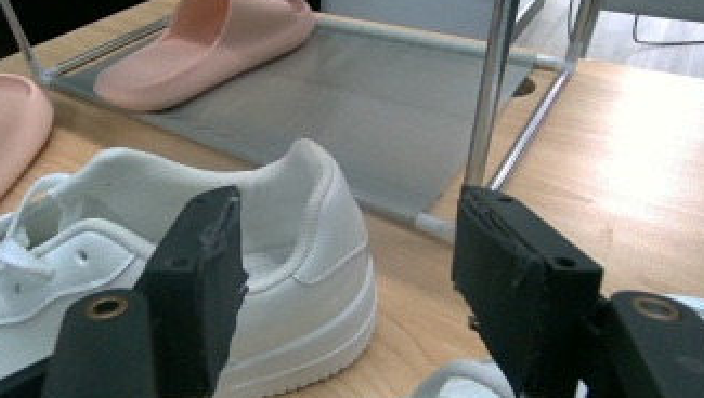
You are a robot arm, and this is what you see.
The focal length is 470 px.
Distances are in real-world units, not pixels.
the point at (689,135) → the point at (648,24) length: 80.6 inches.
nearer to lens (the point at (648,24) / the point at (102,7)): The point at (102,7).
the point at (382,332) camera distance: 9.7 inches.
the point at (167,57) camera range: 17.3 inches.
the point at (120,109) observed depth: 17.0 inches.
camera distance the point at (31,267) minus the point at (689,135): -8.4 inches.
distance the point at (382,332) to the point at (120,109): 13.3 inches.
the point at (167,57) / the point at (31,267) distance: 13.0 inches.
